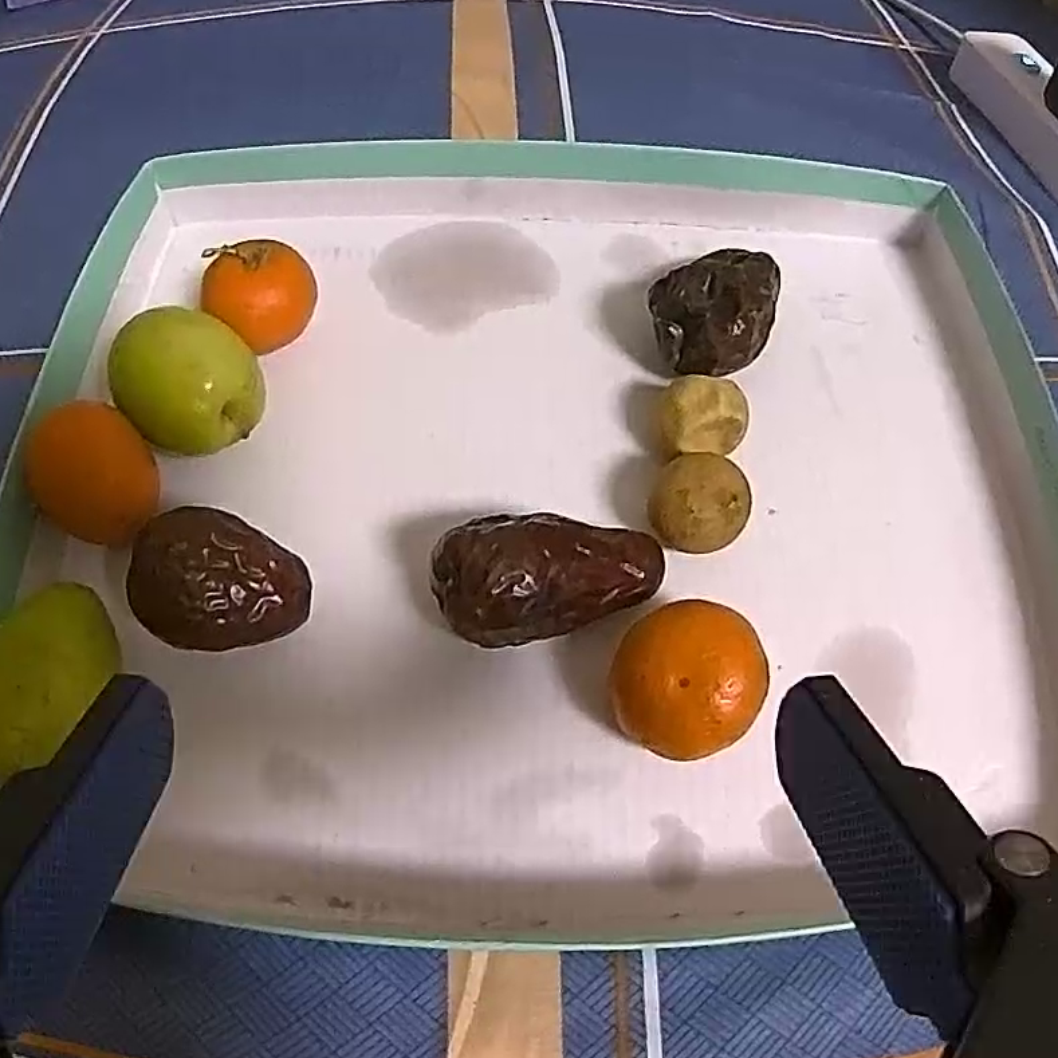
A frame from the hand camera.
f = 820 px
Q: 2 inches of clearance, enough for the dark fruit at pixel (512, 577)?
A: yes
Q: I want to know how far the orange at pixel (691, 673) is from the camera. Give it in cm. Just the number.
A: 16.4
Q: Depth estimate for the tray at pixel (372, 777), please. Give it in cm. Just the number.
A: 18.1
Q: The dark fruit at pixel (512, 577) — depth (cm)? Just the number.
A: 17.5
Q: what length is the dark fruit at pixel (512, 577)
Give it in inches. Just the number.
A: 2.1
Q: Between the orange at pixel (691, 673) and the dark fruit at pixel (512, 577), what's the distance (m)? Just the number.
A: 0.043
